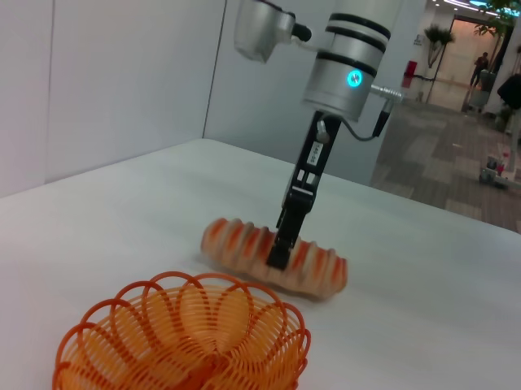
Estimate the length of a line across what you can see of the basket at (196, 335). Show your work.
True size: about 14.9 cm
Opposite edges: (69, 331), (308, 331)
Size in pixels = 308 - 69 = 239 px
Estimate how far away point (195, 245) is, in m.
0.505
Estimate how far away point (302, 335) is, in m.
0.328
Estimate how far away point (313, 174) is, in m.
0.396
